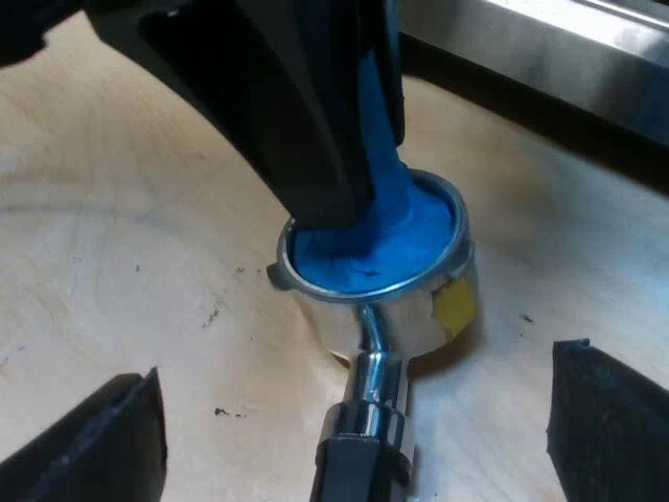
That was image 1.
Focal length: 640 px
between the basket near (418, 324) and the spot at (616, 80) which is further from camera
The spot at (616, 80).
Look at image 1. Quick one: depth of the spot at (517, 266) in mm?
230 mm.
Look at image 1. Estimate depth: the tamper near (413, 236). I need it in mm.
182 mm.
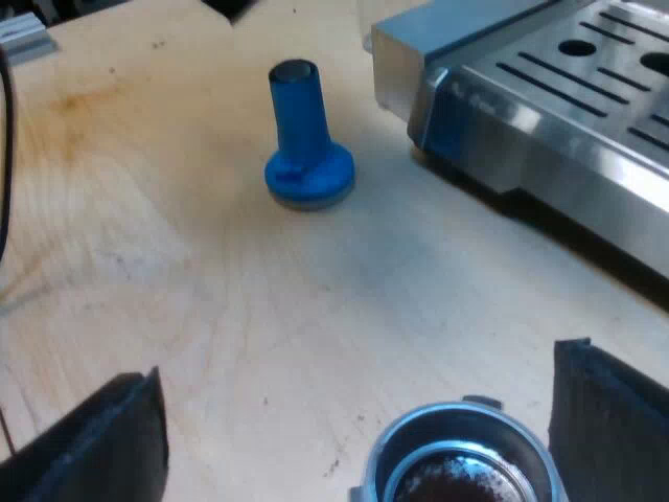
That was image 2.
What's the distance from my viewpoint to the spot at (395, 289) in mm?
302 mm.
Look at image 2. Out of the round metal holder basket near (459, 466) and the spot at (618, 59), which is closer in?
The round metal holder basket near (459, 466).
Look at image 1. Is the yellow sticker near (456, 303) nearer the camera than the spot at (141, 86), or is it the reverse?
The yellow sticker near (456, 303).
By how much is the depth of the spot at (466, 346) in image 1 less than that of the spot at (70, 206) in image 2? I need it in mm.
157 mm.
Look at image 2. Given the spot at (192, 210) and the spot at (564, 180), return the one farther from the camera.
The spot at (192, 210).
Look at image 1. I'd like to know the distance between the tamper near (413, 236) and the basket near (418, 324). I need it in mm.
25 mm.
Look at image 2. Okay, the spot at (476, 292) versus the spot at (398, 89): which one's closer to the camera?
The spot at (476, 292).
